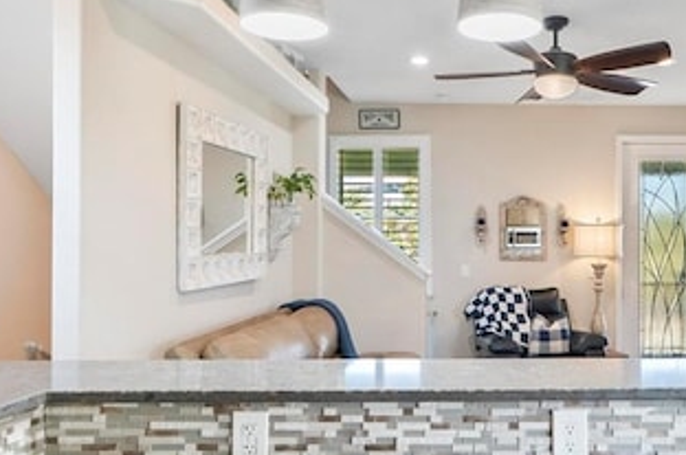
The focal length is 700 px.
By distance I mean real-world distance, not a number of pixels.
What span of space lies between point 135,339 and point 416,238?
3612 millimetres

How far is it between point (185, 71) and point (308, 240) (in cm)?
200

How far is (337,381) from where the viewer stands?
1.60 metres

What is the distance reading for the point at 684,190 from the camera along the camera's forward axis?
19.7 feet

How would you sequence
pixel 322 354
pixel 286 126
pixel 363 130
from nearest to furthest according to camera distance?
pixel 322 354, pixel 286 126, pixel 363 130

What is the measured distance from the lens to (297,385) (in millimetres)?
1563

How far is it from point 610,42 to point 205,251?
2770 millimetres

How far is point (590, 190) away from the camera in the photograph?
19.9ft

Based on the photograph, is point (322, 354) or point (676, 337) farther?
point (676, 337)

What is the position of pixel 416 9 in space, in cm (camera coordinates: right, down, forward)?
(42, -119, 388)

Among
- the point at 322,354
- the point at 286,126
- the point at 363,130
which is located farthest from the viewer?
the point at 363,130

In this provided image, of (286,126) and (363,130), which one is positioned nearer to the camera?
(286,126)

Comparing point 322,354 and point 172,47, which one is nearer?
point 172,47

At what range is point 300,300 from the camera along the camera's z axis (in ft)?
16.7

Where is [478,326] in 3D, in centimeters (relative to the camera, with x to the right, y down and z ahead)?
(117, 85, 591)

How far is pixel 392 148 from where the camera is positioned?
642cm

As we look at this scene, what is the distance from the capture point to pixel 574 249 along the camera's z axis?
5.99 metres

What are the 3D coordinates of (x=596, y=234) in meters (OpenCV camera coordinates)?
(2.25, 0.05, 5.93)

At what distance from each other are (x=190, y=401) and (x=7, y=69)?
255 cm

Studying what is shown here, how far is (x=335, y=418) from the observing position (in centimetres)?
152

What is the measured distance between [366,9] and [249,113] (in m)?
0.96

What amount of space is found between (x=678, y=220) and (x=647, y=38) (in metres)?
2.45

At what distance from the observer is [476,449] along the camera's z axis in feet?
4.78
